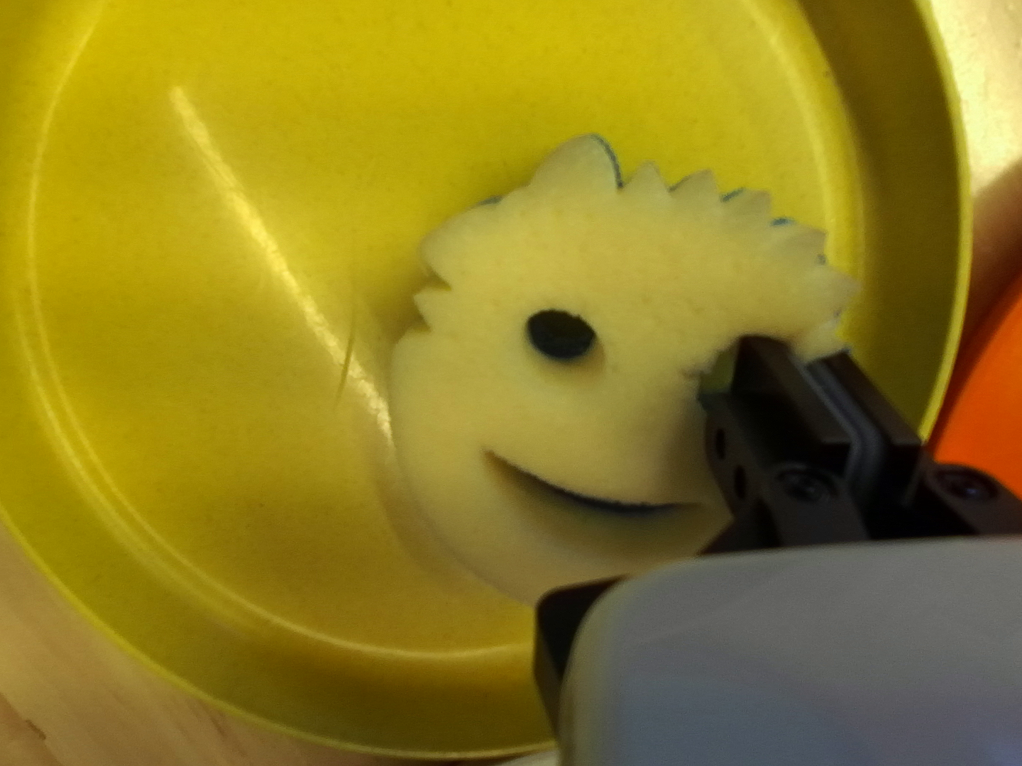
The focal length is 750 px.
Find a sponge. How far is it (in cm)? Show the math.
Location: (485, 375)
Edges: (460, 559), (711, 173)
Size in pixels = √((711 - 460)² + (559 - 173)²) = 460 px
True size ≈ 9.8 cm
Depth = focal length · true size / size in pixels = 750 · 9.8 / 460 = 16.0 cm
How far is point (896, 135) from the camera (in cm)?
17.7
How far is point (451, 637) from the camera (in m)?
0.222
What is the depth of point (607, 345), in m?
0.150
